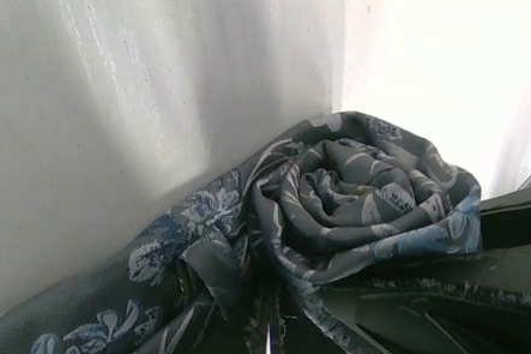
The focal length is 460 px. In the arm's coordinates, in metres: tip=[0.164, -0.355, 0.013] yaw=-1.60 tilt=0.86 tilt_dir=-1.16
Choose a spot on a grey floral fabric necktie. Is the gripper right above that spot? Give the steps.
Grey floral fabric necktie: at (348, 193)
Spot straight below the gripper: (268, 284)
Gap right in the image ≈ 0.009 m
Gap up in the image ≈ 0.037 m
Image right, in the arm's axes = (cos(yaw), sin(yaw)) = (cos(-1.60), sin(-1.60)) = (-0.029, -1.000)
Image up, in the arm's axes = (-sin(yaw), cos(yaw)) = (1.000, -0.029)
Move = gap right × image right + gap up × image up = 0.009 × (-0.029, -1.000) + 0.037 × (1.000, -0.029) = (0.037, -0.010) m
Target = tip + move = (0.164, -0.355) + (0.037, -0.010) = (0.201, -0.365) m
Distance to move = √(0.037² + (-0.010)²) = 0.038 m
Lined up (within 0.02 m)? 0.038 ≥ 0.02, so no
